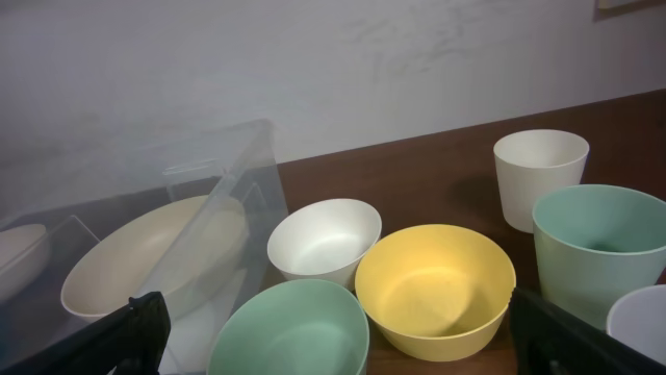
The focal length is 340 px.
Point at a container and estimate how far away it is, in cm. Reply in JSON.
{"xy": [86, 191], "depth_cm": 44.9}
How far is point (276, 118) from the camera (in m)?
0.611
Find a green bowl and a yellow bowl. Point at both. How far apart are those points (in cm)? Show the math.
Green bowl: at (295, 333), depth ≈ 29.6 cm
Yellow bowl: at (435, 274), depth ≈ 31.7 cm
Difference in the image plane ≈ 13.8 cm
Depth difference = 31.7 - 29.6 = 2.1 cm
Distance = √(difference in the image plane² + depth difference²) = √(13.8² + 2.1²) = 14.0 cm
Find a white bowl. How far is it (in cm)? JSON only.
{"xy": [323, 240], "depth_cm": 40.2}
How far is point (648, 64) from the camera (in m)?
0.511
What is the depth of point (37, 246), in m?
0.383
